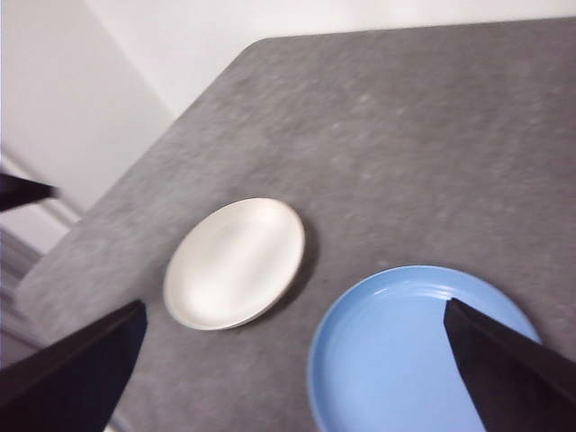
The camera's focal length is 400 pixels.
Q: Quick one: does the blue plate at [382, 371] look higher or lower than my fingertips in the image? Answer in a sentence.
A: The blue plate at [382, 371] is lower in the image.
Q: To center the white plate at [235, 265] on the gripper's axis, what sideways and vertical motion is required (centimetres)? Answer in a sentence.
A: To line the gripper up with the white plate at [235, 265] in its own frame, it should move 8.0 cm to the left and 18.7 cm down.
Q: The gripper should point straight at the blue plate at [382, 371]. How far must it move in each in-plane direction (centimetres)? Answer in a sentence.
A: Move the gripper 8.1 cm to the right and 20.1 cm down.
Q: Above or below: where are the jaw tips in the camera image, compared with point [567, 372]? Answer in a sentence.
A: In the camera image, the jaw tips are above point [567, 372].
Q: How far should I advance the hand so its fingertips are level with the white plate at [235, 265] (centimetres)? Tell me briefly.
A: 37.7 cm or so.
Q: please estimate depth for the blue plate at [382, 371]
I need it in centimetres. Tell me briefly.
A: Maybe 37.9 cm.
